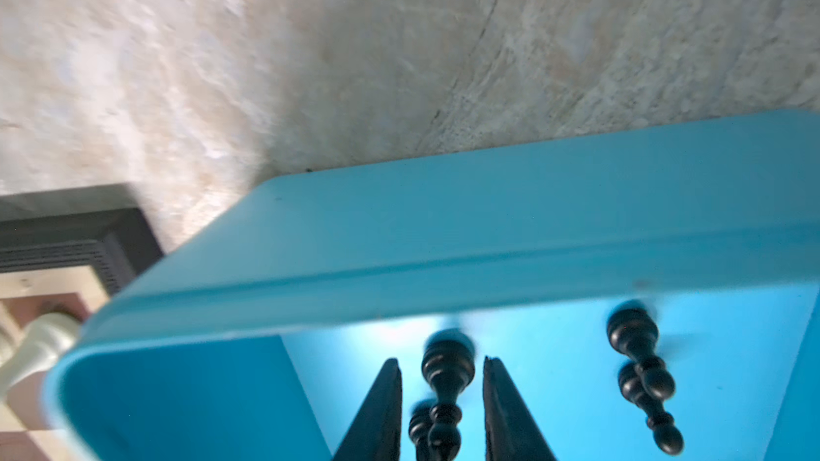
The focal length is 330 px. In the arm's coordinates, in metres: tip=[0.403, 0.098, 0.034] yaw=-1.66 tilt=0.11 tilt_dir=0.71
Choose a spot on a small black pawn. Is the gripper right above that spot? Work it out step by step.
Small black pawn: at (668, 438)
Spot straight below the gripper: (442, 310)
Gap right in the picture ≈ 0.071 m
Gap up in the picture ≈ -0.025 m
Picture right, in the arm's axes = (cos(yaw), sin(yaw)) = (cos(-1.66), sin(-1.66)) = (-0.089, -0.996)
Picture up, in the arm's axes = (-sin(yaw), cos(yaw)) = (0.996, -0.089)
Move = gap right · picture right + gap up · picture up = 0.071 · (-0.089, -0.996) + (-0.025) · (0.996, -0.089) = (-0.031, -0.068) m
Goal = tip + move = (0.403, 0.098) + (-0.031, -0.068) = (0.372, 0.030) m
Distance to move = √((-0.031)² + (-0.068)²) = 0.075 m
Lined up (within 0.02 m)? 0.075 ≥ 0.02, so no
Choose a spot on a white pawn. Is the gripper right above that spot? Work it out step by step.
White pawn: at (52, 331)
Spot straight below the gripper: (442, 310)
Gap right in the picture ≈ -0.128 m
Gap up in the picture ≈ 0.000 m
Picture right, in the arm's axes = (cos(yaw), sin(yaw)) = (cos(-1.66), sin(-1.66)) = (-0.089, -0.996)
Picture up, in the arm's axes = (-sin(yaw), cos(yaw)) = (0.996, -0.089)
Move = gap right · picture right + gap up · picture up = -0.128 · (-0.089, -0.996) + 0.000 · (0.996, -0.089) = (0.011, 0.127) m
Goal = tip + move = (0.403, 0.098) + (0.011, 0.127) = (0.414, 0.225) m
Distance to move = √(0.011² + 0.127²) = 0.127 m
Lined up (within 0.02 m)? 0.127 ≥ 0.02, so no
